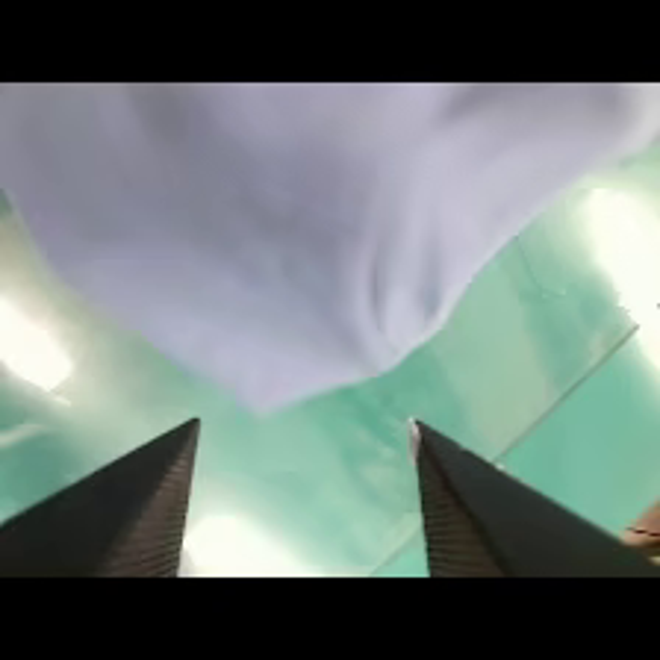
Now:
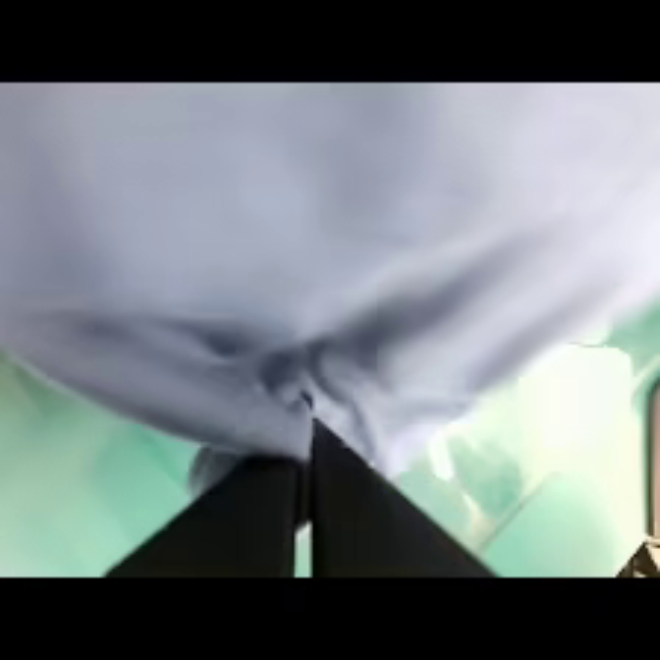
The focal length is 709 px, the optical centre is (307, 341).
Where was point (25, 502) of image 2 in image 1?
[142, 412]
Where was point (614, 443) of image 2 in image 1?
out of view
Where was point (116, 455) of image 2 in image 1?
[199, 376]
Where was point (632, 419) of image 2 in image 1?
out of view
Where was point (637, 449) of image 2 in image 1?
out of view
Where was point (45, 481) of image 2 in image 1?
[153, 398]
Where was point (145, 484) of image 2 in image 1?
[225, 394]
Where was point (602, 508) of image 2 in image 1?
out of view
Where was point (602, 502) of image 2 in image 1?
out of view
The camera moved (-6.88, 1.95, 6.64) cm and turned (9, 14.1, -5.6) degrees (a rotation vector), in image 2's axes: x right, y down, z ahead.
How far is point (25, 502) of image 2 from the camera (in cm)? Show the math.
Match in image 1: (142, 412)
Lens distortion: small
Corrected for the turn = (142, 412) rotated by (-9, -14.1, 5.6) degrees = (-79, 512)
Shift in x = -79 - 25 = -104 px
Pixels from centre = -79 - 307 = -386 px
Depth = (focal length × move right - pixels from centre × move ahead) / shift = (709 × (-6.88) - (-386) × 6.64) / (-104) = (-4877.92 - (-2563.04)) / (-104) = -2314.88 / (-104) = 22.3 cm
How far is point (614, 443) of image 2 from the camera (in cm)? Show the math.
Match in image 1: out of view, so can't triangulate
Depth ≈ 47.2 cm
